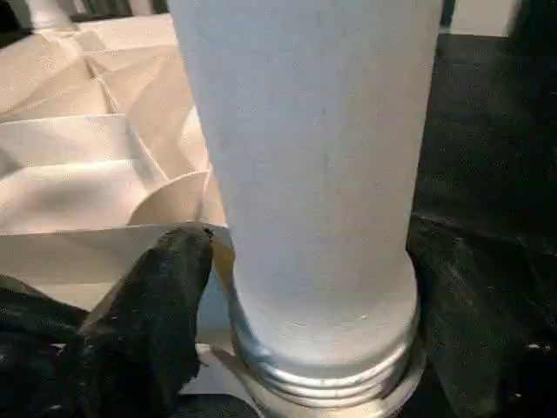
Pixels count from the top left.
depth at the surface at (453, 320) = 72 millimeters
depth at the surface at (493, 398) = 63 millimeters
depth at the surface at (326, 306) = 69 millimeters
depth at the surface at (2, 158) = 315 millimeters
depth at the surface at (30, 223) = 253 millimeters
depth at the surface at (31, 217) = 259 millimeters
